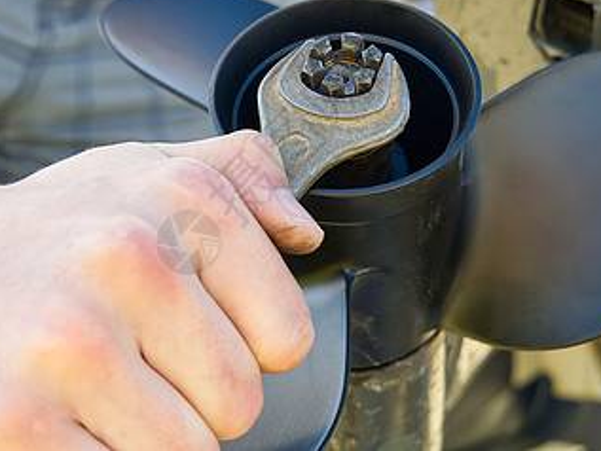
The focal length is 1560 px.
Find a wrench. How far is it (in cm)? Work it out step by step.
Location: (330, 105)
Opposite edges: (277, 144), (395, 61)
Apparent span = √((395 - 277)² + (144 - 61)²) = 144 px
Physical span ≈ 5.2 cm
Distance from the camera = focal length · physical span / apparent span = 1560 · 5.2 / 144 = 56.3 cm
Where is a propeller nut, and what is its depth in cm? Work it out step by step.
Location: (342, 67)
Opposite edges: (300, 74), (382, 57)
Apparent span = √((382 - 300)² + (74 - 57)²) = 84 px
Physical span ≈ 3.1 cm
Distance from the camera = focal length · physical span / apparent span = 1560 · 3.1 / 84 = 57.6 cm
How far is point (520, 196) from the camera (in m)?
0.623
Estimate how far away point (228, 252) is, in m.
0.519
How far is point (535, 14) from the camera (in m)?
0.733
